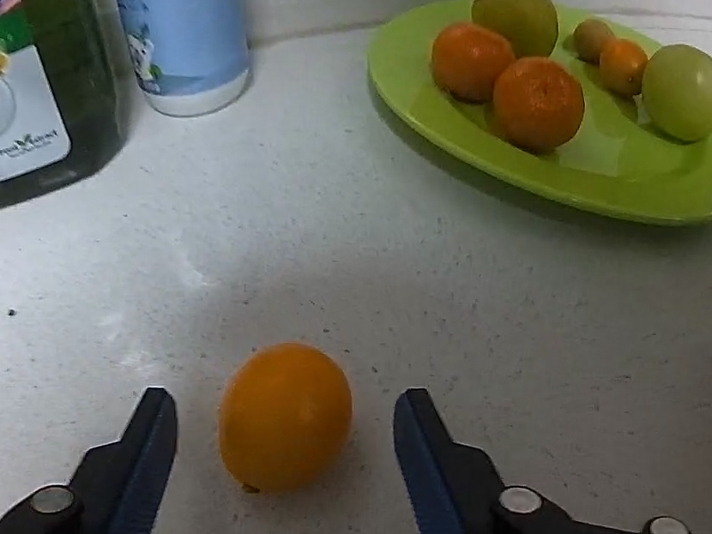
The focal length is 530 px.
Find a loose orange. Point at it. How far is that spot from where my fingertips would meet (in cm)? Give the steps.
Where the fingertips would meet: at (283, 403), depth ~ 13.1 cm
Loose orange: at (285, 417), depth ~ 11.6 cm
Ahead = object depth - fingertip depth = 11.6 - 13.1 = -1.5 cm
Right of the fingertips ~ 0.0 cm
Down from the fingertips ~ 0.0 cm
Straight-line distance = sqrt(ahead**2 + right**2 + down**2) = sqrt((-1.5)**2 + 0.0**2 + 0.0**2) = 1.5 cm
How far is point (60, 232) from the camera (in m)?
0.21
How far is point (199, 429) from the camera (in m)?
0.15
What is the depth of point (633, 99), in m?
0.24
